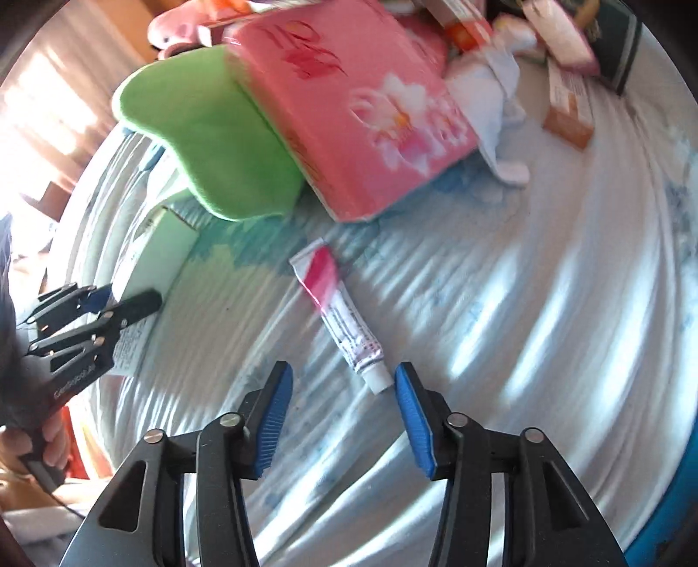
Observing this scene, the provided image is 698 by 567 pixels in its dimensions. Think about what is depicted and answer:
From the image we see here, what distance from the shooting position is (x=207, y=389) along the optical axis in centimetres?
16.7

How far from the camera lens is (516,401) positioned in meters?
0.12

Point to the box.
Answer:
[161,248]

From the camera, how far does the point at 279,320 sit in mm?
166

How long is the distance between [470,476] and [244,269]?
179 millimetres

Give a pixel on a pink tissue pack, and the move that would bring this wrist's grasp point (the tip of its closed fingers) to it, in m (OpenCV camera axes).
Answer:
[358,109], offset (0.006, -0.124, -0.027)

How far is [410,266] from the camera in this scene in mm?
152

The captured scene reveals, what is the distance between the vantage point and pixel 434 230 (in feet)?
0.51

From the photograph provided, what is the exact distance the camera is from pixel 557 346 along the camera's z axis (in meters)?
0.12

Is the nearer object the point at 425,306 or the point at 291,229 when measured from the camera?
the point at 425,306

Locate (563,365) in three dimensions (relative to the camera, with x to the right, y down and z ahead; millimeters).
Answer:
(128, 39, 115)

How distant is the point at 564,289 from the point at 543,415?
0.08 m

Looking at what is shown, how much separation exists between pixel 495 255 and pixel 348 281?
0.09 meters

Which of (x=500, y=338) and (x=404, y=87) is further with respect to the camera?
(x=500, y=338)

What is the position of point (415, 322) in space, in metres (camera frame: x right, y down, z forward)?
(0.040, 0.013, 0.145)

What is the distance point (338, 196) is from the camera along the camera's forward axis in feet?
0.39

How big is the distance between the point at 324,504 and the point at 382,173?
18.6cm

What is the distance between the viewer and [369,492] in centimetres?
12.5

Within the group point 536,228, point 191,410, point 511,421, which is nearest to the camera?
point 511,421
